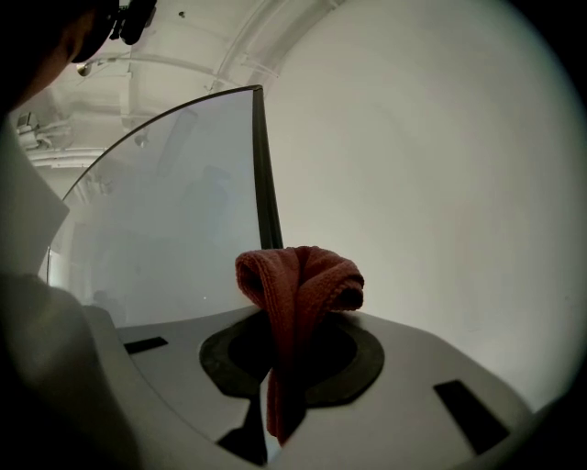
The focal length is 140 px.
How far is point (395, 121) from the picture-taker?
1.029 ft

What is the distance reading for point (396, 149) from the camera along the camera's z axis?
1.074ft

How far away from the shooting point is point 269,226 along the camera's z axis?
13.6 cm

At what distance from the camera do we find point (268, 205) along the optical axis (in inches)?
5.58

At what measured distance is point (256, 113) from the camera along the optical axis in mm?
182

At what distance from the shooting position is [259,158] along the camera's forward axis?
0.16 meters

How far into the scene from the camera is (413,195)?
1.002 feet

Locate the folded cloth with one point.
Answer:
[298, 294]

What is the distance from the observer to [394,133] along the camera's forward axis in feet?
1.06
